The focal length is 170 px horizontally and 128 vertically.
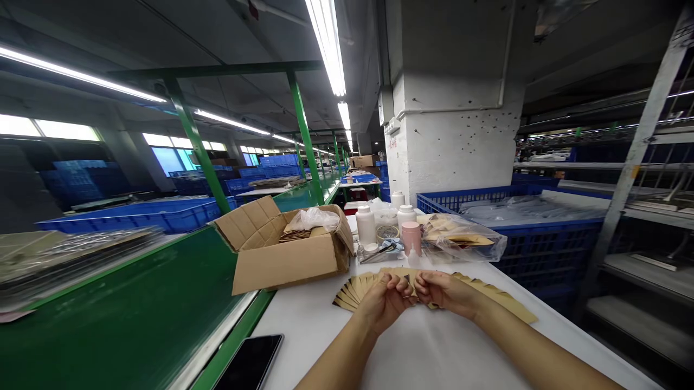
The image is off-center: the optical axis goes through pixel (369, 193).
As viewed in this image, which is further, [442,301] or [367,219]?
[367,219]

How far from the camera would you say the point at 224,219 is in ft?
1.388

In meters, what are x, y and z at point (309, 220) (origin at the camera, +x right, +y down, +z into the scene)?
(-0.205, 0.120, 0.592)

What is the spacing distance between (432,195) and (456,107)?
0.716 metres

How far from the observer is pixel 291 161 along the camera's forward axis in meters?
2.906

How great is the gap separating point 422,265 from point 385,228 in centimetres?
22.3

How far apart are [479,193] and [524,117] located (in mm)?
1785

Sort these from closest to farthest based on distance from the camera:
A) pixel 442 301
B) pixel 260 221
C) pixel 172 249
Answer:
pixel 442 301, pixel 260 221, pixel 172 249

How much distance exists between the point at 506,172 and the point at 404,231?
1133 mm

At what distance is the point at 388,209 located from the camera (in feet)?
2.343

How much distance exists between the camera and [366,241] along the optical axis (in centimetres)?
64.4

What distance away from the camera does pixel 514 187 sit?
1.265 m

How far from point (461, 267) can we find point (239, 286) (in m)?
0.543

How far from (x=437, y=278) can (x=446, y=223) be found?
341 mm

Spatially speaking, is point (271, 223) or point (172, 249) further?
point (172, 249)

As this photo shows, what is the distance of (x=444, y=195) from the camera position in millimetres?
1188

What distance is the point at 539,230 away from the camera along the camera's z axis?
1.985ft

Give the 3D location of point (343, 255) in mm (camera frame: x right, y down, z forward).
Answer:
(-70, 224, 478)

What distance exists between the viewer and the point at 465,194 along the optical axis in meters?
1.209

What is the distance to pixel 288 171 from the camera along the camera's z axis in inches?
118.77

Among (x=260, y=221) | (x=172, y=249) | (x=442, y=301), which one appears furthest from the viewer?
(x=172, y=249)

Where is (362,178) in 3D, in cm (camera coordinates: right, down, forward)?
(-10.9, -31.5, 257.8)

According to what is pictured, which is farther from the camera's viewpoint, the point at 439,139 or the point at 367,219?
the point at 439,139
